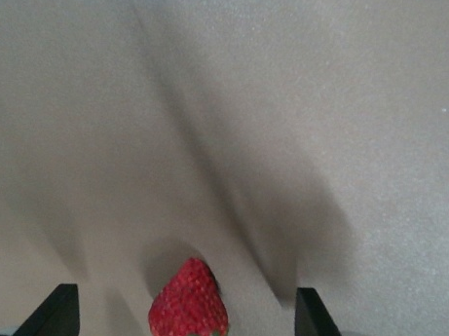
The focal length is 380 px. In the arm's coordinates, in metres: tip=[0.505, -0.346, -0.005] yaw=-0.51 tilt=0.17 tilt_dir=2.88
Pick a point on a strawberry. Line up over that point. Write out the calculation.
Strawberry: at (187, 316)
Where the gripper would land: (187, 309)
Gap right in the image ≈ 0.005 m
Gap up in the image ≈ 0.006 m
Image right, in the arm's axes = (cos(yaw), sin(yaw)) = (cos(-0.51), sin(-0.51)) = (0.873, -0.488)
Image up, in the arm's axes = (-sin(yaw), cos(yaw)) = (0.488, 0.873)
Move = gap right · image right + gap up · image up = 0.005 · (0.873, -0.488) + 0.006 · (0.488, 0.873) = (0.007, 0.003) m
Goal = tip + move = (0.505, -0.346) + (0.007, 0.003) = (0.512, -0.343) m
Distance to move = √(0.007² + 0.003²) = 0.008 m
Already lined up (within 0.02 m)? 0.008 < 0.02, so yes
